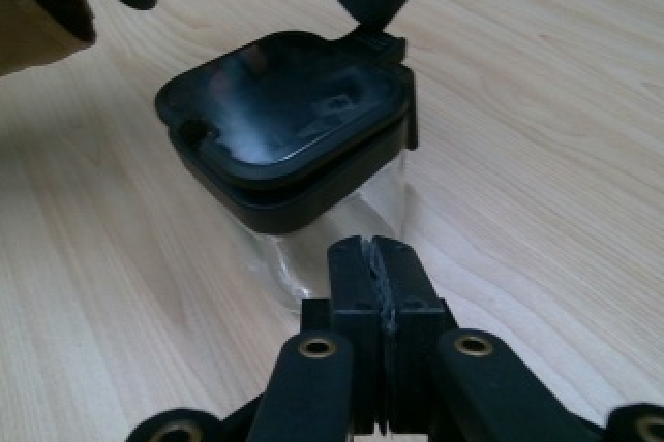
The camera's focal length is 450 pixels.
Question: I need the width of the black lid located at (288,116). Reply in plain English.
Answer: To fit around the black lid located at (288,116), the fingers should spread 0.086 m.

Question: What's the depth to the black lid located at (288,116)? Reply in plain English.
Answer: The black lid located at (288,116) is at a depth of 0.153 m.

